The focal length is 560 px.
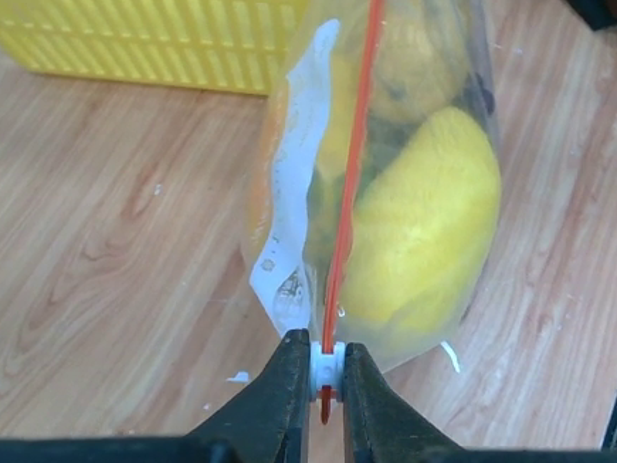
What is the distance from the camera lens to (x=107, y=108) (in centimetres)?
46.6

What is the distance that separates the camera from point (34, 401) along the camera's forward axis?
366 mm

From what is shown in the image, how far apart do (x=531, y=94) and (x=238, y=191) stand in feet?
0.792

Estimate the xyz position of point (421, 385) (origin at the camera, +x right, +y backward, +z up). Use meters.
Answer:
(0.074, -0.350, -0.100)

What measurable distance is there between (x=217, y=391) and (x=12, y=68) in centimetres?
33.6

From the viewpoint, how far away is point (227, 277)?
393 millimetres

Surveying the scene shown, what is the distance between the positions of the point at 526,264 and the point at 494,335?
0.189 feet

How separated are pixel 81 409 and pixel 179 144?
20.9cm

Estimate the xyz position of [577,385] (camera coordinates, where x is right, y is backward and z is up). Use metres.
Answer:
(0.174, -0.341, -0.099)

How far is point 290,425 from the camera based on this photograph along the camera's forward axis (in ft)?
0.280

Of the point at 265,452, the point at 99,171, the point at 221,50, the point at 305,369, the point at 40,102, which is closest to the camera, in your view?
the point at 265,452

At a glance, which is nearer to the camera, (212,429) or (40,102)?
(212,429)

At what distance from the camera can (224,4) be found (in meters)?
0.356

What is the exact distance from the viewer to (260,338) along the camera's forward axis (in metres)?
0.372

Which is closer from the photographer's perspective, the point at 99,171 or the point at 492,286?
the point at 492,286

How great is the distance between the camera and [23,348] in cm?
38.3

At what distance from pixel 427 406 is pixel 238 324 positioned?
13.7 cm

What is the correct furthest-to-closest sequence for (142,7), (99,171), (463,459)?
(99,171) > (142,7) > (463,459)

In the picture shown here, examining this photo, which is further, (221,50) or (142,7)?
(221,50)

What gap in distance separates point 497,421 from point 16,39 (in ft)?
1.431

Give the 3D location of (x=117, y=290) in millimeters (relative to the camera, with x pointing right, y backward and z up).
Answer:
(-136, -396, -42)

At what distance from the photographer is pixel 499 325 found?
36.2 cm

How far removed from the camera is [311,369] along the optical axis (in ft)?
0.437
